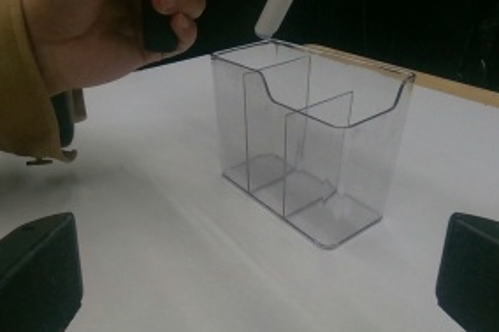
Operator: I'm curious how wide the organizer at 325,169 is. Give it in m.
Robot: 0.128 m
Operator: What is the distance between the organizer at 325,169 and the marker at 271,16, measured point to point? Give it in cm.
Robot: 9.3 cm
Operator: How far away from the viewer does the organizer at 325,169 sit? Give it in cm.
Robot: 21.7 cm
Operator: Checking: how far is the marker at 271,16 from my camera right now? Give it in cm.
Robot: 21.8 cm
